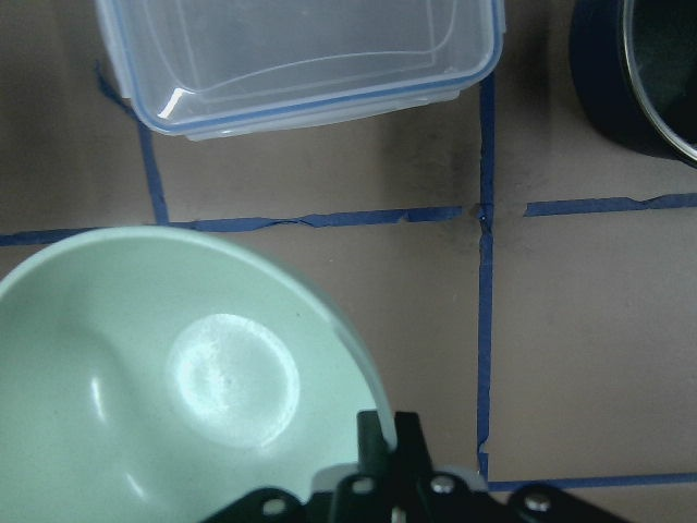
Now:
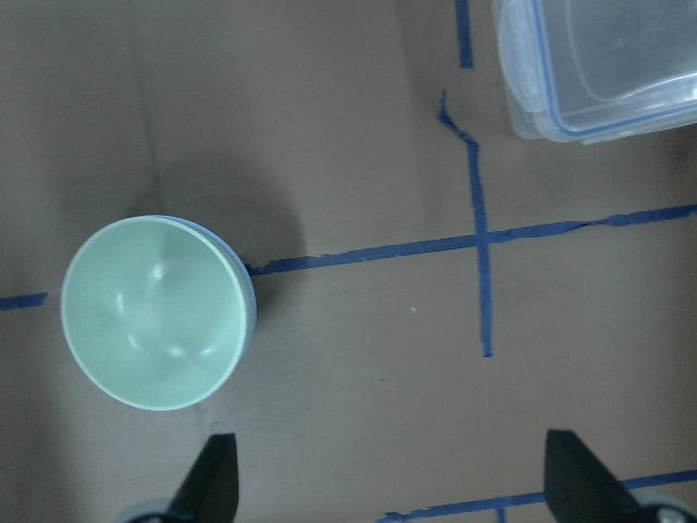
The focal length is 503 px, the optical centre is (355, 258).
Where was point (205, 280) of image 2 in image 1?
out of view
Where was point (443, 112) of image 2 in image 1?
[104, 84]
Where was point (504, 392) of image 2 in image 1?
hidden
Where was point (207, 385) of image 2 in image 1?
out of view
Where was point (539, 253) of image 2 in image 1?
hidden
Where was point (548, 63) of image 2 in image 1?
[129, 42]
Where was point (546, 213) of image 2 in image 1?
[233, 206]
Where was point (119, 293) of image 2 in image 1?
out of view
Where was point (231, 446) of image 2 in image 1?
on the gripper
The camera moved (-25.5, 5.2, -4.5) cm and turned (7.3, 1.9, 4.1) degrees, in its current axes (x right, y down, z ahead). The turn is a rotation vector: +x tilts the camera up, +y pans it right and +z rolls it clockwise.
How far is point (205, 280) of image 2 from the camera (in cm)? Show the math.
In image 1: out of view, so can't triangulate
Estimated depth ≈ 39.7 cm
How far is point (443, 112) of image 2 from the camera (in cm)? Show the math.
In image 1: (104, 84)
Lens distortion: small
Without the rotation = (104, 84) rotated by (-7.3, -1.9, -4.1) degrees = (82, 169)
Disparity in x = 82 − 443 = -361 px
Pixels from centre = 82 − 355 = -273 px
Depth = (focal length × move right − pixels from centre × move ahead) ÷ disparity = (503 × (-25.5) − (-273) × (-4.5)) ÷ (-361) = (-12826.5 − 1228.5) ÷ (-361) = -14055 ÷ (-361) = 38.9 cm
